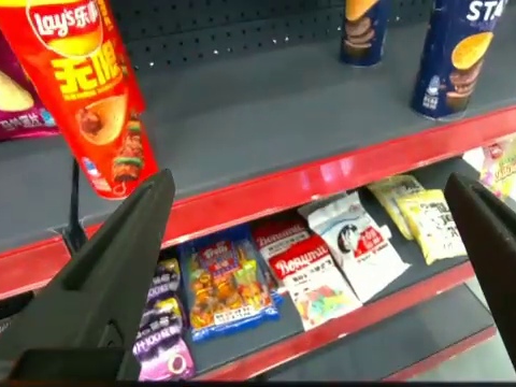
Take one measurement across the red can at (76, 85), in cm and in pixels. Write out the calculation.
True size ≈ 7.4 cm
Edge pixels: (44, 104), (127, 56)
Size in pixels = √((127 − 44)² + (104 − 56)²) = 96 px
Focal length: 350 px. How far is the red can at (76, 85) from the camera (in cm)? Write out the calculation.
Depth = focal length × true size / size in pixels = 350 × 7.4 / 96 = 27.0 cm
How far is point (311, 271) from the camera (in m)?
0.698
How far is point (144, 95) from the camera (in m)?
0.477
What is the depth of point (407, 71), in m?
0.499
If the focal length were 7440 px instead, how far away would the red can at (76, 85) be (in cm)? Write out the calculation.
Depth = focal length × true size / size in pixels = 7440 × 7.4 / 96 = 573.5 cm
